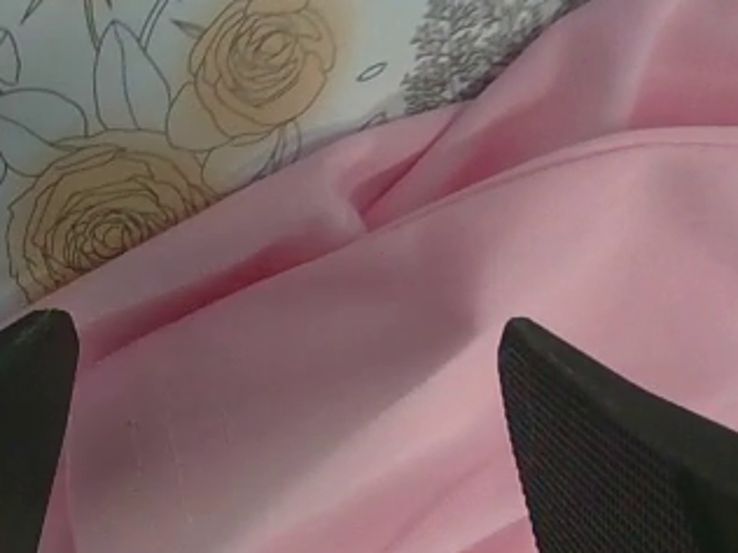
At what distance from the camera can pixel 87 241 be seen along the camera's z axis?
16.1 cm

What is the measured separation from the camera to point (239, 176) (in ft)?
0.553

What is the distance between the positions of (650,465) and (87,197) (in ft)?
0.344

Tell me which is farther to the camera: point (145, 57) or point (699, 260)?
point (699, 260)

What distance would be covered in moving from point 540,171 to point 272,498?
0.256 ft

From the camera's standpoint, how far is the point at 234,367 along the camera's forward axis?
0.552 ft

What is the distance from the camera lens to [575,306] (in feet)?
0.583

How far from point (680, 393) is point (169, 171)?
0.111 meters

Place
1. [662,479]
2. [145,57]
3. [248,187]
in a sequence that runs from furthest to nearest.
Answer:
1. [248,187]
2. [145,57]
3. [662,479]

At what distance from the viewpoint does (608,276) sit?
177mm

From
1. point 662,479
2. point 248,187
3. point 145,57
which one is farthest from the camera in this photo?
point 248,187

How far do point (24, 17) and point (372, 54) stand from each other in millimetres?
63

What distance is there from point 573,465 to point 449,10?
92mm

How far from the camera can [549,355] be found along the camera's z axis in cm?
12.5

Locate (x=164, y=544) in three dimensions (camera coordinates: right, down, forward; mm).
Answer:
(-39, 51, 174)

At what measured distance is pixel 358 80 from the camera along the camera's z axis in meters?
0.169

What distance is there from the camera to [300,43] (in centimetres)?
15.9

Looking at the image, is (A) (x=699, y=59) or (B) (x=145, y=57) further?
(A) (x=699, y=59)

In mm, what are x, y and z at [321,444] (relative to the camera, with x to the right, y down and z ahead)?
(-9, 31, 173)

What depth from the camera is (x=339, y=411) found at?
17.1 cm

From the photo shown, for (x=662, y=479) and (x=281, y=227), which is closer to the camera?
(x=662, y=479)

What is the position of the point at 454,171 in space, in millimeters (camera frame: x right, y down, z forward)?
(16, -21, 179)

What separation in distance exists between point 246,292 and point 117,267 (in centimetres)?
2.4
